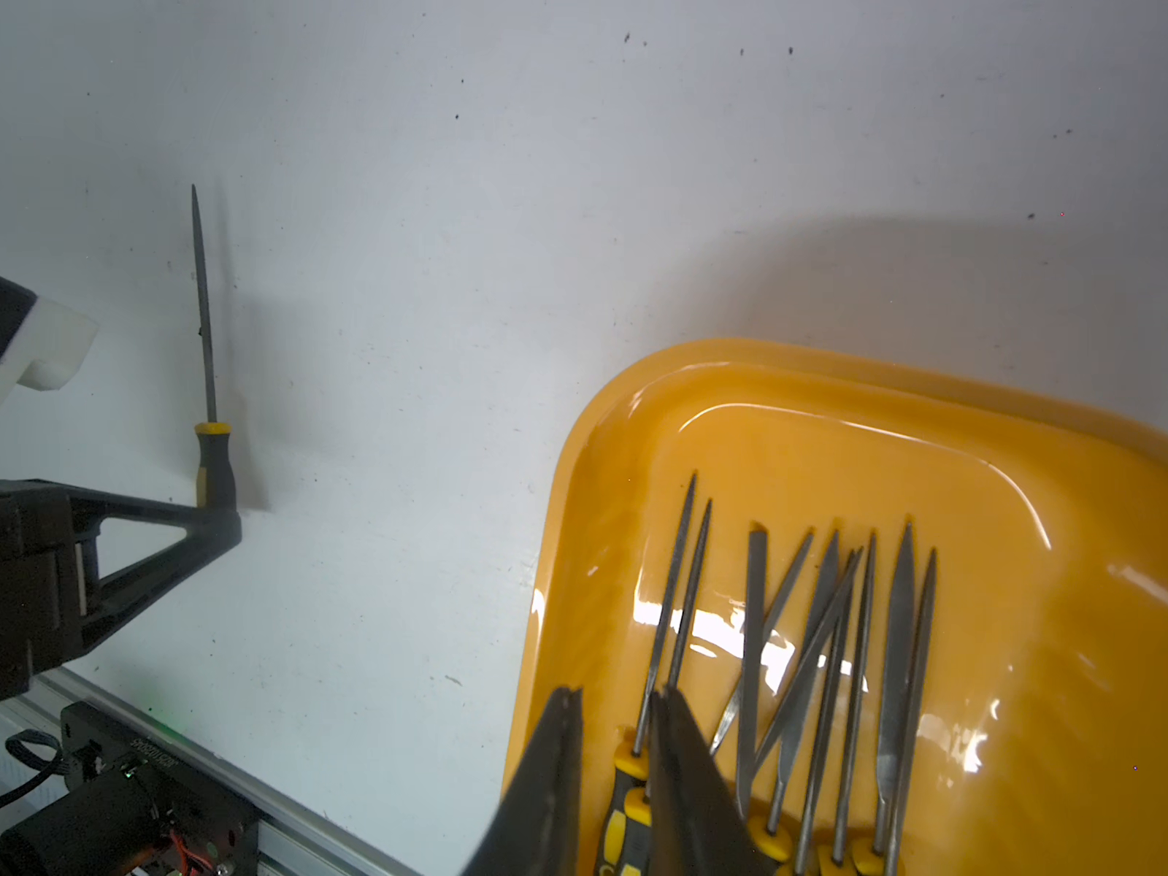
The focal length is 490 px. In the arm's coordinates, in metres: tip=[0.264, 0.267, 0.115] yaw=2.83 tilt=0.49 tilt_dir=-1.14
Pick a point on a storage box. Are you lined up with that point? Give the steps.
Storage box: at (1152, 575)
Spot straight below the gripper: (696, 543)
Offset right in the image ≈ 0.128 m
Offset up in the image ≈ 0.011 m (measured in the arm's xy plane; from this camera angle, the point appears below the landing spot)
Image right, in the arm's axes = (cos(yaw), sin(yaw)) = (cos(2.83), sin(2.83)) = (-0.952, 0.307)
Image up, in the arm's axes = (-sin(yaw), cos(yaw)) = (-0.307, -0.952)
Move = offset right × image right + offset up × image up = 0.128 × (-0.952, 0.307) + 0.011 × (-0.307, -0.952) = (-0.125, 0.029) m
Goal = tip + move = (0.264, 0.267) + (-0.125, 0.029) = (0.139, 0.296) m
Length of the move = √((-0.125)² + 0.029²) = 0.128 m
Lined up (within 0.02 m)? 0.128 ≥ 0.02, so no
